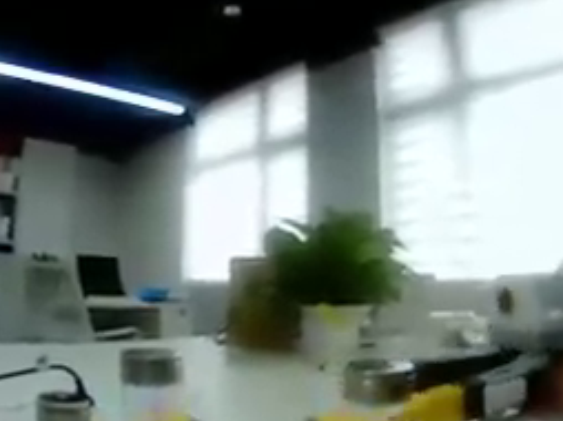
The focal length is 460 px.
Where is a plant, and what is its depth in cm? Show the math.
Pixel: (340, 260)
Edges: (269, 258), (395, 258)
Apparent size = 395 - 269 = 126 px
Actual size ≈ 31.7 cm
Depth = focal length · actual size / apparent size = 460 · 31.7 / 126 = 115.7 cm
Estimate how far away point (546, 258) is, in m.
2.06
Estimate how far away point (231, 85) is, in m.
4.38
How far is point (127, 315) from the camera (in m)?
3.12
